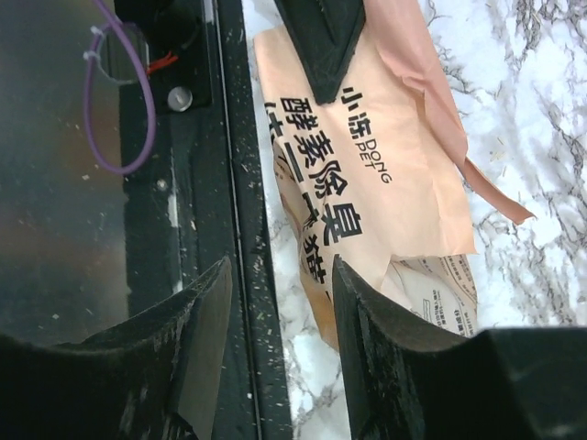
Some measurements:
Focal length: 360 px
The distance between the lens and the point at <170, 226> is 15.2 inches.
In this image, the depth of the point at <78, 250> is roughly 15.6 inches.
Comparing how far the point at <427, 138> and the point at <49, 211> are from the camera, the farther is the point at <49, 211>.
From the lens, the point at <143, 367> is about 2.5 inches away.
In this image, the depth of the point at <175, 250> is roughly 15.0 inches.
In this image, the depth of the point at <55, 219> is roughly 16.1 inches.
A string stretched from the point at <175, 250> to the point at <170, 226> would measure 1.1 inches.
